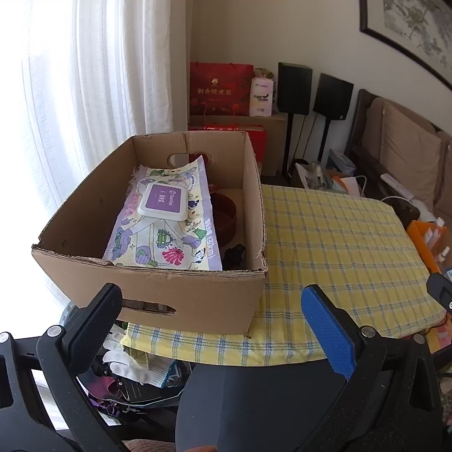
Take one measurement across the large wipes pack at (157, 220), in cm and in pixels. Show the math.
Physical size ≈ 13.8 cm
Edges: (113, 226), (212, 214)
Apparent size = √((212 - 113)² + (226 - 214)²) = 100 px
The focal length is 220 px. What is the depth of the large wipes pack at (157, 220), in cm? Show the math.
Depth = focal length · physical size / apparent size = 220 · 13.8 / 100 = 30.4 cm
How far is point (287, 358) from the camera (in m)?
0.223
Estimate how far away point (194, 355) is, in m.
0.231
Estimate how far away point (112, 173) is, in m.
0.361
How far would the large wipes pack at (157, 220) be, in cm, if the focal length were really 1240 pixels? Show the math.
Depth = focal length · physical size / apparent size = 1240 · 13.8 / 100 = 171.1 cm
